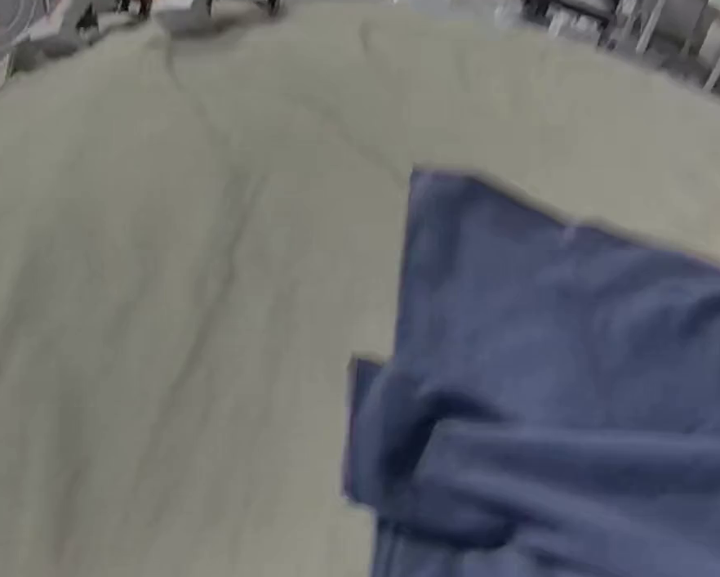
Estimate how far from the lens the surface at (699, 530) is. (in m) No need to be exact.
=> 0.13 m
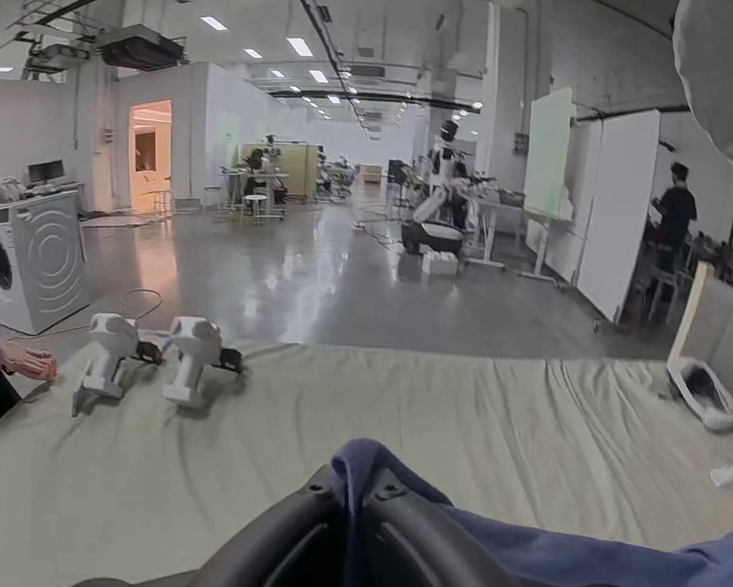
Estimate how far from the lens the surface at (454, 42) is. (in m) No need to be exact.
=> 5.58 m
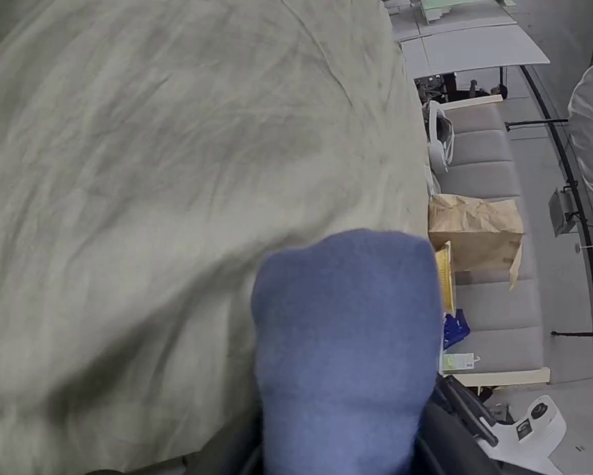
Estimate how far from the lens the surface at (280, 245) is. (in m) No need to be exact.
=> 0.14 m
